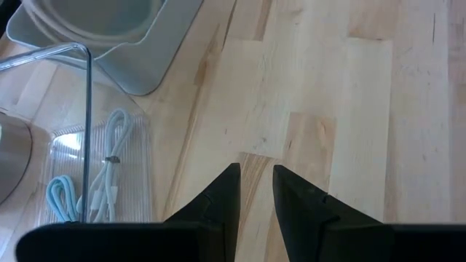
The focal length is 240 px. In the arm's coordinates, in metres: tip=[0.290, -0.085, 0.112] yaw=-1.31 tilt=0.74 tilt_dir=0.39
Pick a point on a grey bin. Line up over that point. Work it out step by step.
Grey bin: pixel (133, 64)
Where the gripper would land: (262, 200)
Offset right in the picture: about -0.116 m
Offset up in the picture: about 0.123 m
Picture right, in the arm's axes = (cos(yaw), sin(yaw)) = (cos(-1.31), sin(-1.31)) = (0.258, -0.966)
Picture up, in the arm's axes = (-sin(yaw), cos(yaw)) = (0.966, 0.258)
Move = offset right * picture right + offset up * picture up = -0.116 * (0.258, -0.966) + 0.123 * (0.966, 0.258) = (0.089, 0.144) m
Goal = tip + move = (0.290, -0.085) + (0.089, 0.144) = (0.379, 0.059) m
Length of the move = sqrt(0.089^2 + 0.144^2) = 0.169 m
Lined up to begin with (within 0.02 m)? 0.169 >= 0.02, so no
